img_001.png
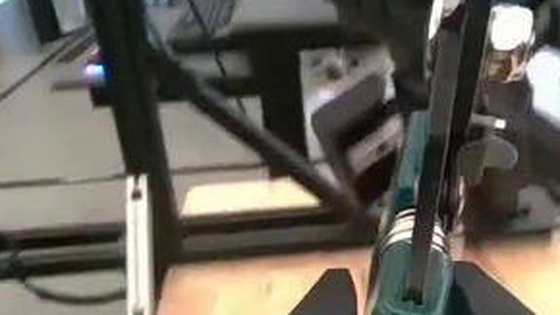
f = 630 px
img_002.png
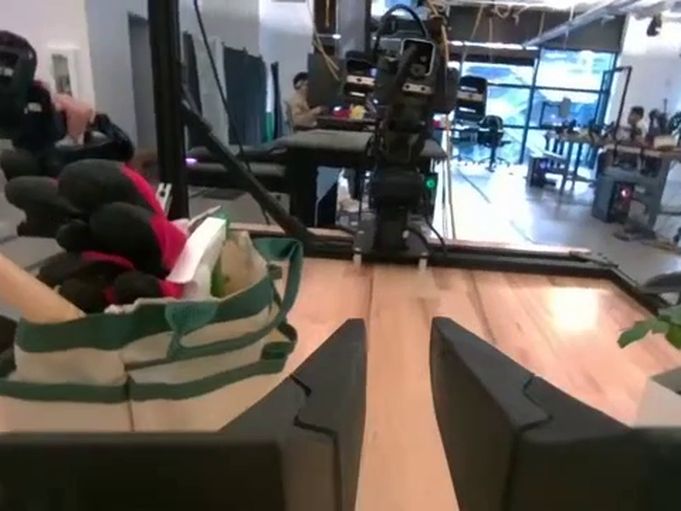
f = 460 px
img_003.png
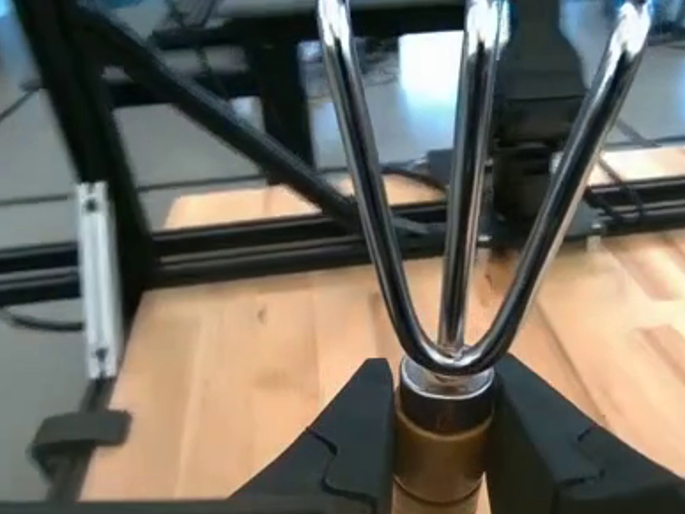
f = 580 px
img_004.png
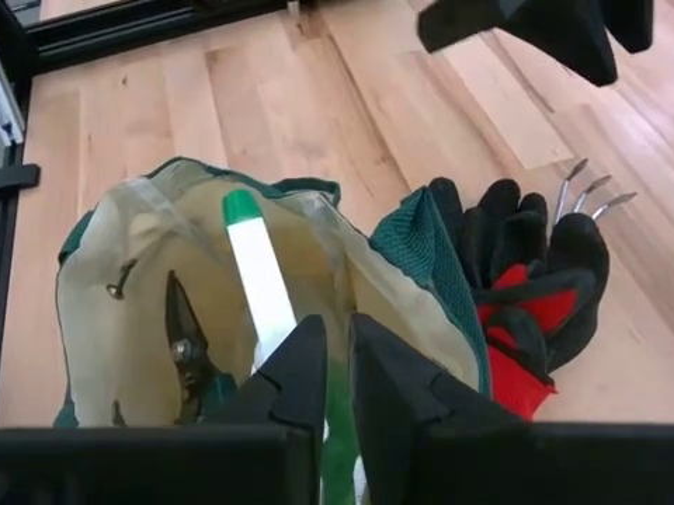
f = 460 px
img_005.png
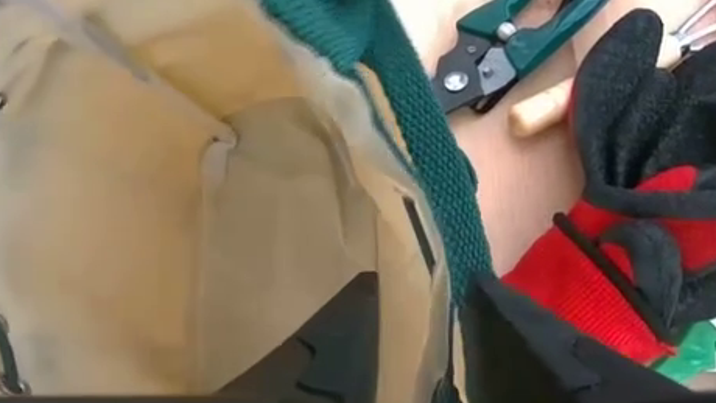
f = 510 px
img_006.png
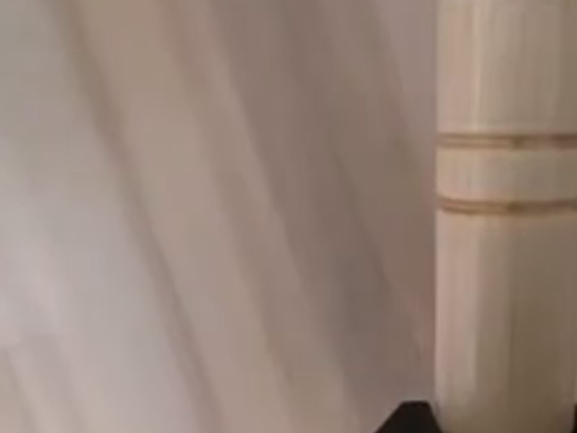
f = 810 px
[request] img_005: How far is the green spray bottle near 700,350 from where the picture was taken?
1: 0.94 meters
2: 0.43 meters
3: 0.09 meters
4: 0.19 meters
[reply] 4
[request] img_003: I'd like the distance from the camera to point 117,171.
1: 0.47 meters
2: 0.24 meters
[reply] 1
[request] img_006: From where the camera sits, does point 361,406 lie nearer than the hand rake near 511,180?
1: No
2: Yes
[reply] 1
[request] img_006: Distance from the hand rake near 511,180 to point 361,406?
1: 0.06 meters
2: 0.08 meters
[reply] 1
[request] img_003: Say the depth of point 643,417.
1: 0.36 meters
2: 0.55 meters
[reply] 1
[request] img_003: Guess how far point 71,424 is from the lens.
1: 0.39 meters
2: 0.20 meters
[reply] 1
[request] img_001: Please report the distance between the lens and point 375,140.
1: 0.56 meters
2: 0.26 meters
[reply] 2
